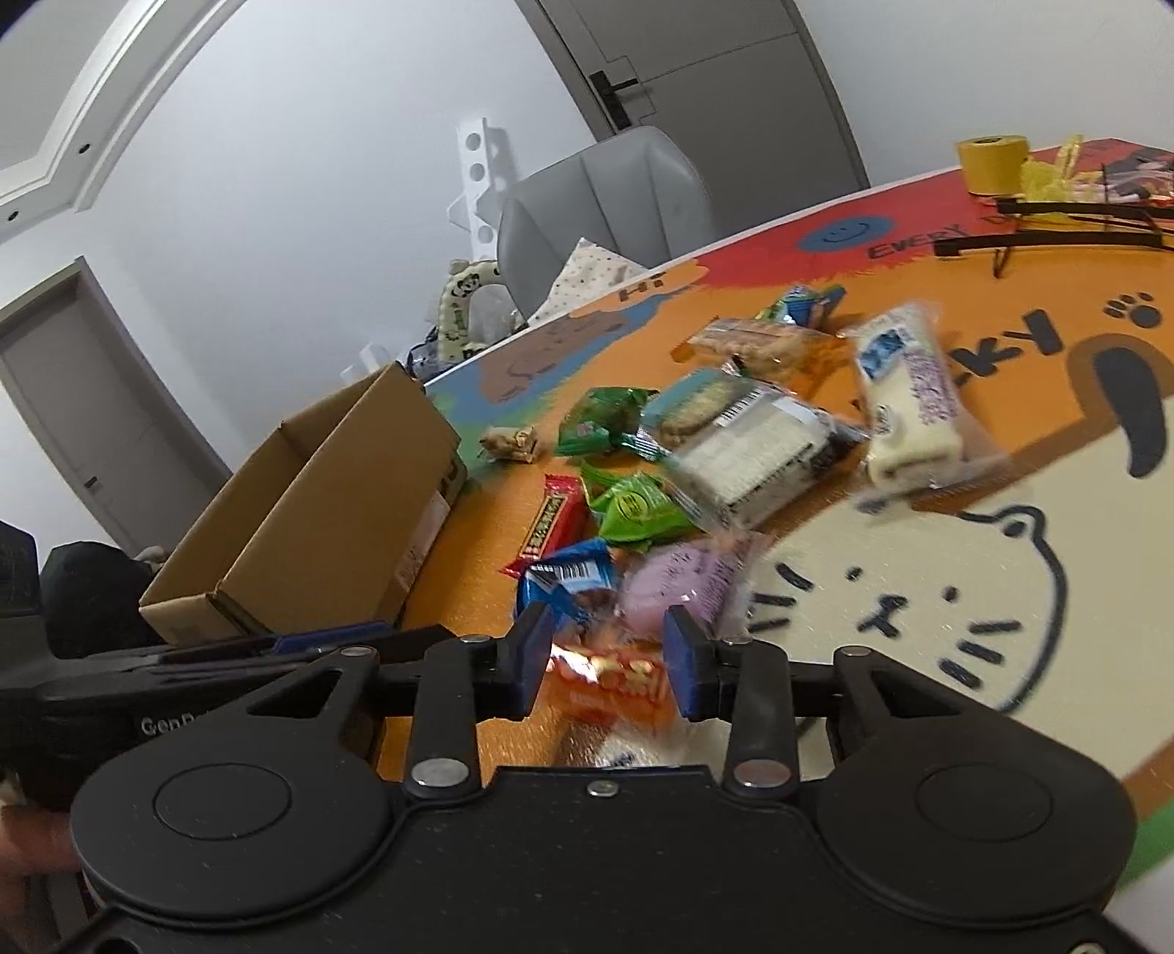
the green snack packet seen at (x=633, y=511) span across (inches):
1.7
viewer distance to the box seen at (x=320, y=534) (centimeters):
25.2
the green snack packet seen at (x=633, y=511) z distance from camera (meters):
0.228
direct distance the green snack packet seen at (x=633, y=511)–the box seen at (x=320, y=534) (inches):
6.2
